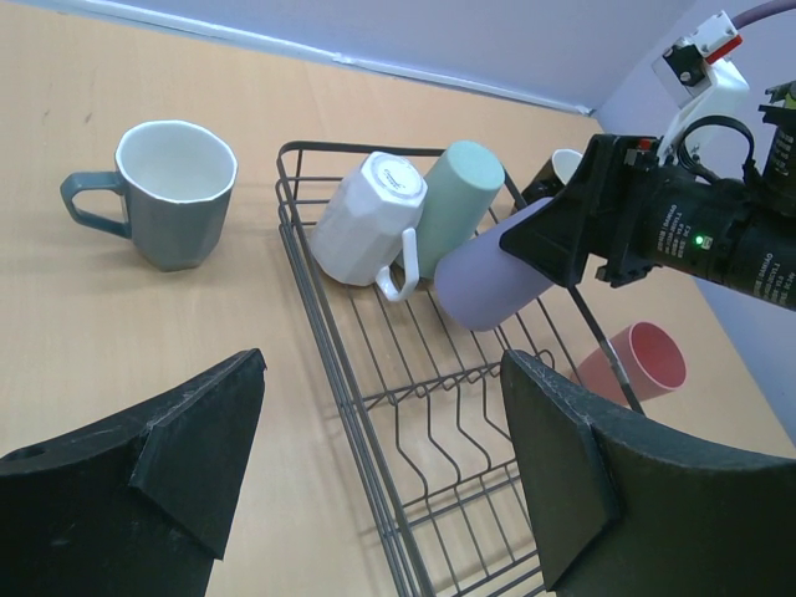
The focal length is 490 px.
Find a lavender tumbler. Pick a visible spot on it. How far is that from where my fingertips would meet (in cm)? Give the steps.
Where the fingertips would meet: pixel (382, 358), depth ≈ 14.9 cm
Lavender tumbler: pixel (485, 285), depth ≈ 40.7 cm
Ahead = object depth - fingertip depth = 40.7 - 14.9 = 25.8 cm
Right of the fingertips ≈ 7.6 cm
Down from the fingertips ≈ -3.3 cm
Straight-line distance = sqrt(ahead^2 + right^2 + down^2) = sqrt(25.8^2 + 7.6^2 + (-3.3)^2) = 27.1 cm
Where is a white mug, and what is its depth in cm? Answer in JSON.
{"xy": [374, 210], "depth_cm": 39.5}
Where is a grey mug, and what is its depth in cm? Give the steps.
Location: (172, 179)
Edges: (125, 238), (190, 123)
Size in pixels = sqrt((190 - 125)^2 + (238 - 123)^2) = 132 px
Actual size ≈ 10.5 cm
Depth = focal length * actual size / size in pixels = 490 * 10.5 / 132 = 39.0 cm
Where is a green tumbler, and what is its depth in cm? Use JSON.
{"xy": [465, 179], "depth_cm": 41.8}
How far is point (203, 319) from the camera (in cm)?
42.1
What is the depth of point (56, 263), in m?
0.393
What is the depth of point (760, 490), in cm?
4.5
